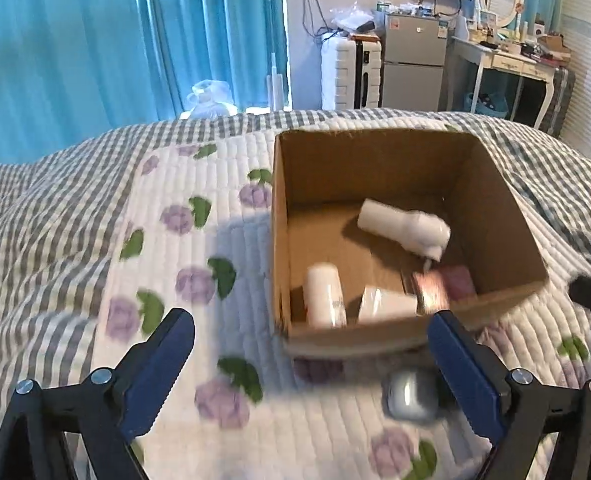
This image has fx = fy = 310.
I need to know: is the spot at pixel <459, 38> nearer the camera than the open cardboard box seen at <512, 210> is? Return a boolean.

False

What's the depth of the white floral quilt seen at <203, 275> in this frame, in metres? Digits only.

0.300

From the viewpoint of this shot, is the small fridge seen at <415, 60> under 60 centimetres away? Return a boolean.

False

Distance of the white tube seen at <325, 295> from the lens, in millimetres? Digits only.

268

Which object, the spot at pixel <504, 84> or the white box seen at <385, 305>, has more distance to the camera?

spot at pixel <504, 84>

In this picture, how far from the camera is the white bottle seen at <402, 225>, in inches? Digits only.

12.0

